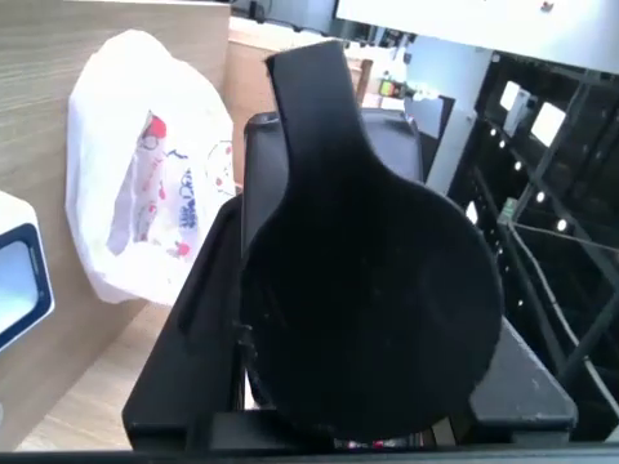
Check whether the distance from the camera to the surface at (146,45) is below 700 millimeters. yes
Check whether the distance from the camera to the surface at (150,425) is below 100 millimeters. yes
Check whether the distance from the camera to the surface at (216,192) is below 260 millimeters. no
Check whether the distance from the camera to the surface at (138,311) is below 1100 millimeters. yes
